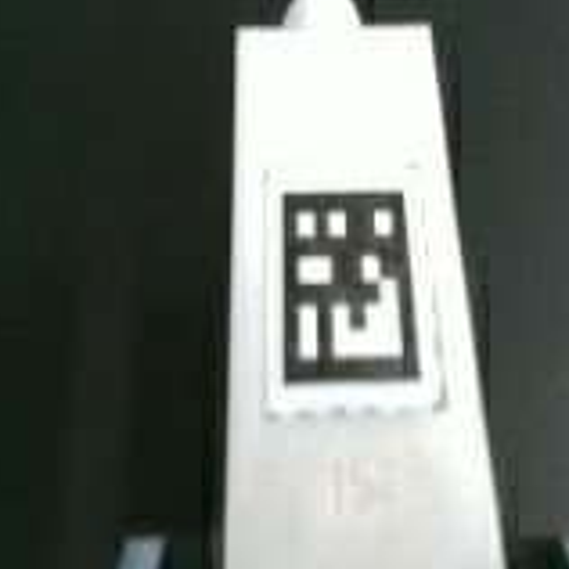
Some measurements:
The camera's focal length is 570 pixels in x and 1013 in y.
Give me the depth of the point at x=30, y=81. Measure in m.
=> Approximately 0.147m.
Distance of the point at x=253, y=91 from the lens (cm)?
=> Roughly 9.0cm from the viewpoint.
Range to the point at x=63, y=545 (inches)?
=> Maybe 4.2in.
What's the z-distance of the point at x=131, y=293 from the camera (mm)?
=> Around 126mm.
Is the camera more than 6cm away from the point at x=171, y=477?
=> yes
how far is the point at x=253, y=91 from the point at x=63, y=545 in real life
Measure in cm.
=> I'd say 5.9cm.
